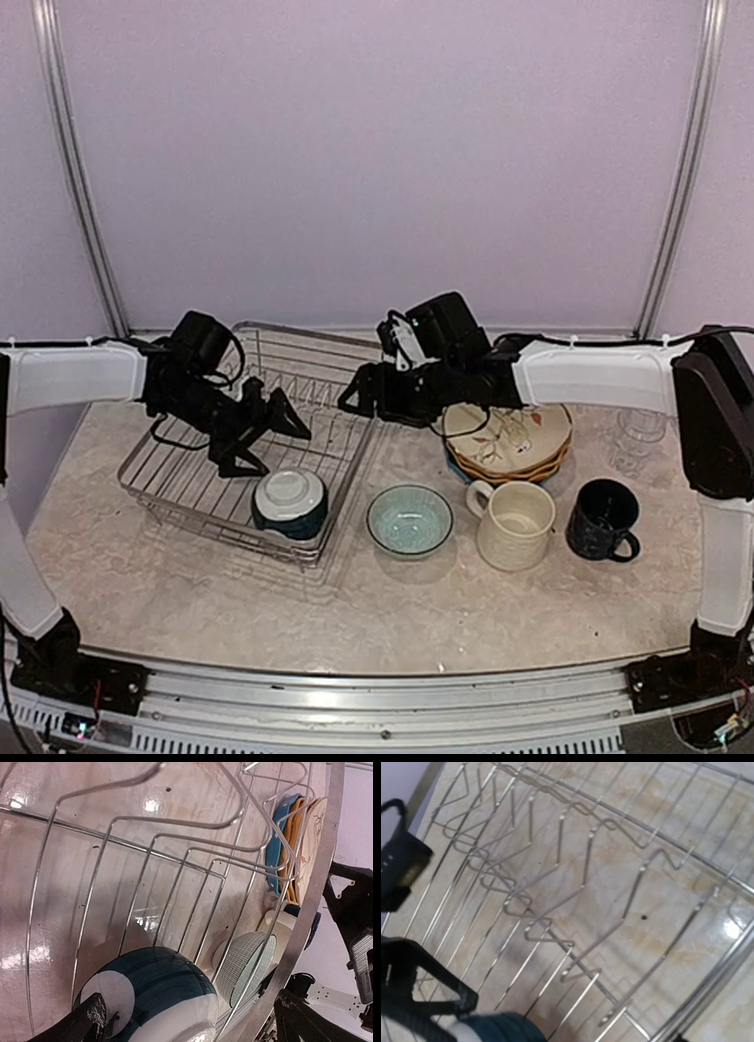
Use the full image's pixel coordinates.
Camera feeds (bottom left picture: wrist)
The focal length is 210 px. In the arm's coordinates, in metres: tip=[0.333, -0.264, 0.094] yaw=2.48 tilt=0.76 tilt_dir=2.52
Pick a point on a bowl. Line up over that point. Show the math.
Bowl: pixel (152, 995)
Where the gripper would land: (168, 987)
Error right in the picture ≈ -0.011 m
Error up in the picture ≈ 0.001 m
Picture right, in the arm's axes = (cos(yaw), sin(yaw)) = (cos(2.48), sin(2.48)) = (-0.789, 0.614)
Picture up, in the arm's axes = (-sin(yaw), cos(yaw)) = (-0.614, -0.789)
Move = error right × picture right + error up × picture up = -0.011 × (-0.789, 0.614) + 0.001 × (-0.614, -0.789) = (0.008, -0.008) m
Target = tip + move = (0.333, -0.264) + (0.008, -0.008) = (0.341, -0.272) m
Length of the move = √(0.008² + (-0.008)²) = 0.011 m
Lined up before the move (within 0.02 m)? 0.011 < 0.02, so yes
